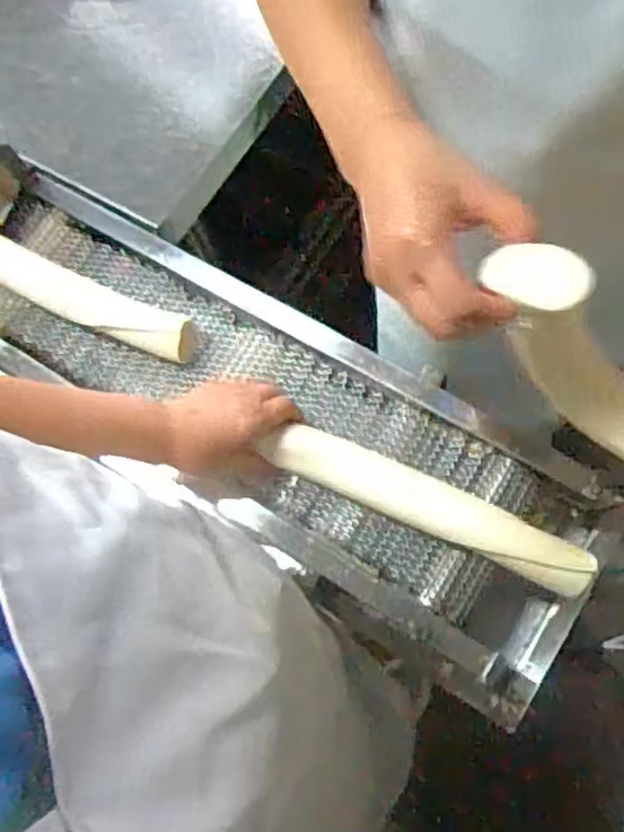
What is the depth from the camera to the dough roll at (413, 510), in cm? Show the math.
Opposite edges: (270, 434), (594, 581)
Real span across the view ≈ 32.3 cm
Apparent span = √((594 - 270)² + (581 - 434)²) = 356 px
Focal length ≈ 710 px
Distance from the camera = focal length · real span / apparent span = 710 · 32.3 / 356 = 64.4 cm
